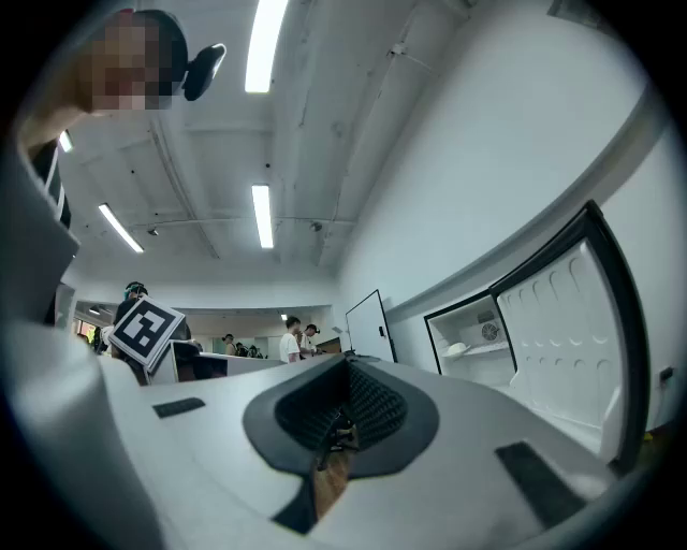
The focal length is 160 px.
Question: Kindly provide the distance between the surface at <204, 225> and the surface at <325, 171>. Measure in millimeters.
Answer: around 2486 mm

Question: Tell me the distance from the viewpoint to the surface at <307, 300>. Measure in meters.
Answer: around 3.556 m

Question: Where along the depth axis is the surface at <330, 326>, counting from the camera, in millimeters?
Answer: around 3794 mm

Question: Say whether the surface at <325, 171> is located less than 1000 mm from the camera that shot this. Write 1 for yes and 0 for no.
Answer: 0

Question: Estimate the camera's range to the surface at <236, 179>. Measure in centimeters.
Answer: around 199.0 cm

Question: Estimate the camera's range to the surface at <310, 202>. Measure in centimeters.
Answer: around 250.3 cm

